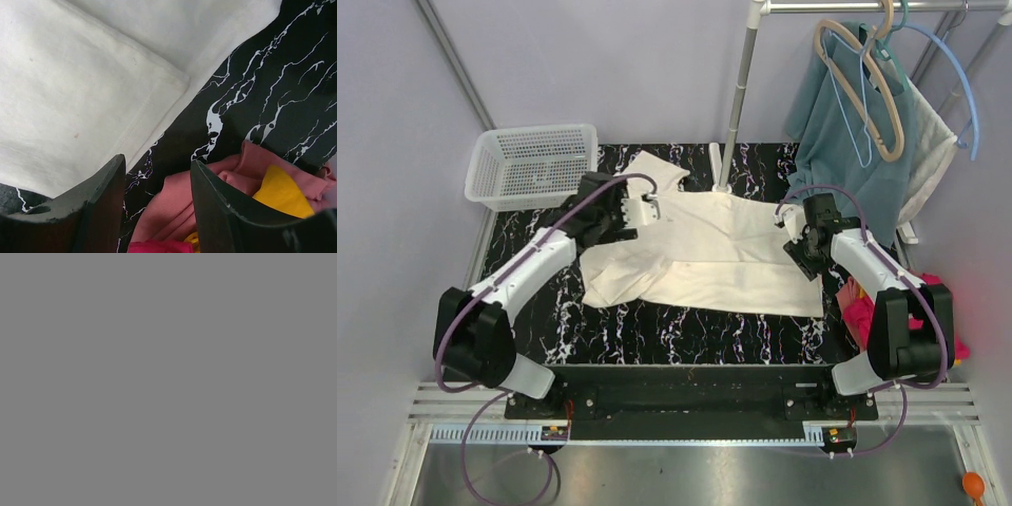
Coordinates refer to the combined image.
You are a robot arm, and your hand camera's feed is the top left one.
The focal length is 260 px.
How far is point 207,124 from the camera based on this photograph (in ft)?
0.76

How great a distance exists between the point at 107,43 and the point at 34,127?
80 millimetres

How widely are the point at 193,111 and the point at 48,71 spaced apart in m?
0.12

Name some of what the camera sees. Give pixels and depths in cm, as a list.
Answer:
- cream shirt (46, 82): 16.9 cm

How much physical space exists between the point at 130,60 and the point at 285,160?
0.686 feet

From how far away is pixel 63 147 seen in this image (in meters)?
0.20

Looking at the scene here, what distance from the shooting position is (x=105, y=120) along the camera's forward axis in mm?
196

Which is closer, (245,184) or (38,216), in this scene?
(38,216)

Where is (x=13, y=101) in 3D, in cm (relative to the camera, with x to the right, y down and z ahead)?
(-10.4, -1.7, 16.8)

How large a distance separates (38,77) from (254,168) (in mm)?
199

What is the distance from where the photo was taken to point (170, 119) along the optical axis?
0.21m

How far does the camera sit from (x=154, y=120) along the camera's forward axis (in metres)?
0.21

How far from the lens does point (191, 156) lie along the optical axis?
0.25 meters

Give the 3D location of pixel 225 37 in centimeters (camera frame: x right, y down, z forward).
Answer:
(4.1, -6.4, 18.8)

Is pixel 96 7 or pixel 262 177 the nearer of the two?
pixel 96 7

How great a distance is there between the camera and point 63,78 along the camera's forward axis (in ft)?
0.56

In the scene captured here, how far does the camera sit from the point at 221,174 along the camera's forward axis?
0.748 feet

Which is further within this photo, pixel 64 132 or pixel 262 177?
pixel 262 177
